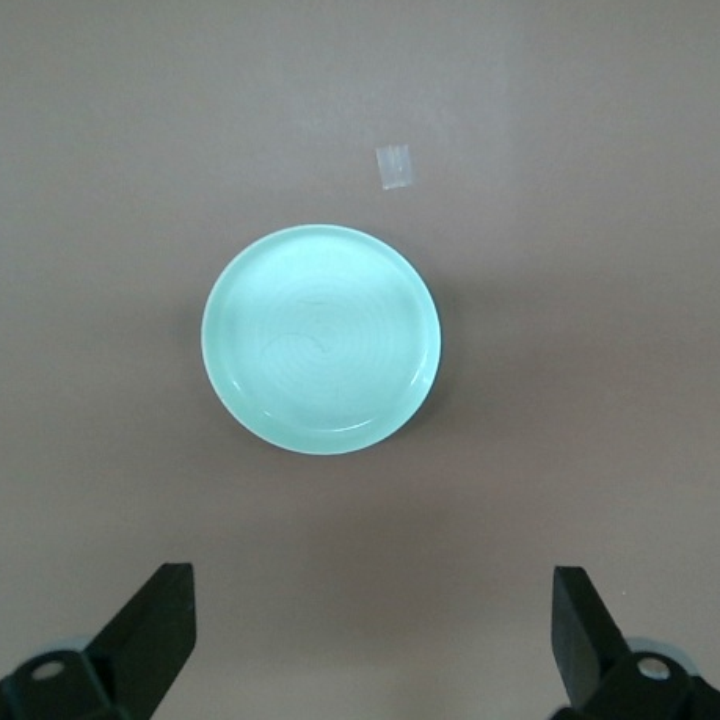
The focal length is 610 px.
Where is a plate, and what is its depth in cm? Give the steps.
Pixel: (320, 328)
Opposite edges: (238, 256), (404, 422)
Size in pixels = sqrt((404 - 238)^2 + (422 - 256)^2) = 235 px
True size ≈ 18.6 cm
Depth = focal length * true size / size in pixels = 610 * 18.6 / 235 = 48.3 cm
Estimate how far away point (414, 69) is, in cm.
44.2
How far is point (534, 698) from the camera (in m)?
0.605
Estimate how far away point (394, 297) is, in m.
0.486
